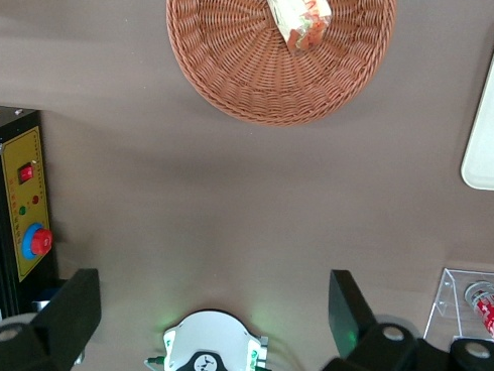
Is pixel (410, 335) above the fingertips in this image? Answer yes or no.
No.
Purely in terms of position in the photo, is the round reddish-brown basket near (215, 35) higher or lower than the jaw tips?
Higher.
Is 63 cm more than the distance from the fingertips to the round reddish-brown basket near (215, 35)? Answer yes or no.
Yes.
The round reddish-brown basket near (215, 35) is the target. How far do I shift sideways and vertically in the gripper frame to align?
Left 3.0 cm, up 14.8 cm.
